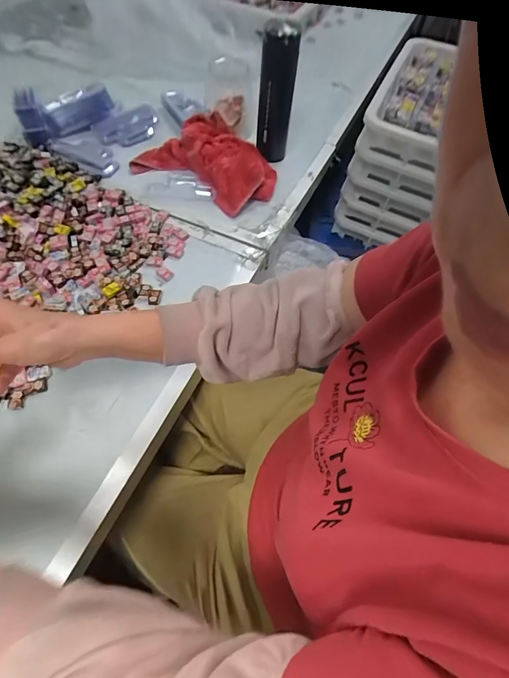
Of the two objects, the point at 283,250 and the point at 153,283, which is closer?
the point at 153,283

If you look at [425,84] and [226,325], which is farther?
[425,84]

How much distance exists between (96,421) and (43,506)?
107 millimetres

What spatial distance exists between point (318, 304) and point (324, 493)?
6.49 inches

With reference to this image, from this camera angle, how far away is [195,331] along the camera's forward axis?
379mm

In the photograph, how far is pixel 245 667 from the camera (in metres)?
0.194

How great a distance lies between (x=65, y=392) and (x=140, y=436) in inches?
4.58

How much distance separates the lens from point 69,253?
582mm

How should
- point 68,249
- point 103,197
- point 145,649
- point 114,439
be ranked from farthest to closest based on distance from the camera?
point 103,197 → point 68,249 → point 114,439 → point 145,649

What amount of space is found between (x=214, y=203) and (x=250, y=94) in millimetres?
294

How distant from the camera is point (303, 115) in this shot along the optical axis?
91.8 cm

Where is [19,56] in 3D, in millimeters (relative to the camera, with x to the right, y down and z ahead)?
(-613, -738, 966)

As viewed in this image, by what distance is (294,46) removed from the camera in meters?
0.636

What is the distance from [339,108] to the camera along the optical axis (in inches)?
41.18

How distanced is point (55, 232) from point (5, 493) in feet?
1.296

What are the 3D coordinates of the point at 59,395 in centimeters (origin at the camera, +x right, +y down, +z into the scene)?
(-25.3, 7.4, 47.9)

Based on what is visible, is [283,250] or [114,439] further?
[283,250]

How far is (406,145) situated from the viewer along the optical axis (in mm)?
752

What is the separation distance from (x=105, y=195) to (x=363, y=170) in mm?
560

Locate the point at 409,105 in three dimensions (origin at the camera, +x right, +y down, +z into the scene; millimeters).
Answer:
(324, -488, 772)

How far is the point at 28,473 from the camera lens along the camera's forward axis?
439 millimetres

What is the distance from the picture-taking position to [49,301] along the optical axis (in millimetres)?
553

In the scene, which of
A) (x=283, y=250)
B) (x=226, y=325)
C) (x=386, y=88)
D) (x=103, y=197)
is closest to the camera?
(x=226, y=325)
